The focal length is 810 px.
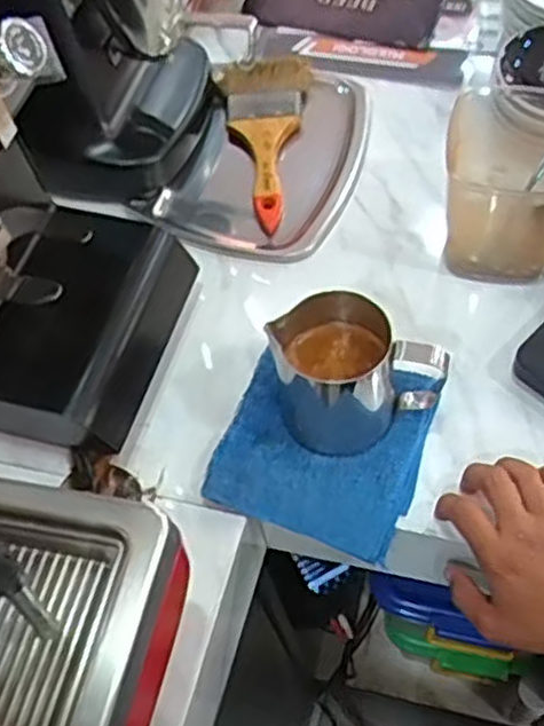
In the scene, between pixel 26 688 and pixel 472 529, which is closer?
pixel 26 688

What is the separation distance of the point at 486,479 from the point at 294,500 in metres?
0.14

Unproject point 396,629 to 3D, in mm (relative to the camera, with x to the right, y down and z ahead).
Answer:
(179, 382, 1124)

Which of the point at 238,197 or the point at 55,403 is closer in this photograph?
the point at 55,403

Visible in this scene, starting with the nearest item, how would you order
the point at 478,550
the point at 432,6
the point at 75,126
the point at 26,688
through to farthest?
the point at 26,688, the point at 478,550, the point at 75,126, the point at 432,6

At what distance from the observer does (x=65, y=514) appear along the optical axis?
455mm

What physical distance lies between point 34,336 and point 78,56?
0.745 feet

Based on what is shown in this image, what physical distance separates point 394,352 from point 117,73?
361 mm

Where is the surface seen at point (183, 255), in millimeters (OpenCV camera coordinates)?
(-69, -85, 678)

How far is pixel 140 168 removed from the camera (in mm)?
758

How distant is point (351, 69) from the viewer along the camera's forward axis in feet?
2.68

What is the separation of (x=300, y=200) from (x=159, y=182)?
130 mm

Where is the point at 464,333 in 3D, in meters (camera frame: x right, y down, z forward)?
(0.162, -0.024, 0.672)

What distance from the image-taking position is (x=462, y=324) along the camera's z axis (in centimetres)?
67.9

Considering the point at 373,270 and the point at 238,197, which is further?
the point at 238,197

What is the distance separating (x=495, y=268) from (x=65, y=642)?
43.7 centimetres

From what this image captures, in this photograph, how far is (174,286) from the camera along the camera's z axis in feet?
2.25

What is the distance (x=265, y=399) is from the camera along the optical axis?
0.64 m

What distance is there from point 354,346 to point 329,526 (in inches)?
5.27

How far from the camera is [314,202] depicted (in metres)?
0.80

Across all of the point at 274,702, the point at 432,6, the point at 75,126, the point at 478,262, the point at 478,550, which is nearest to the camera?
the point at 478,550

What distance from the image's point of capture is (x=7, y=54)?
517mm

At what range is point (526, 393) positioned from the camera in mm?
613
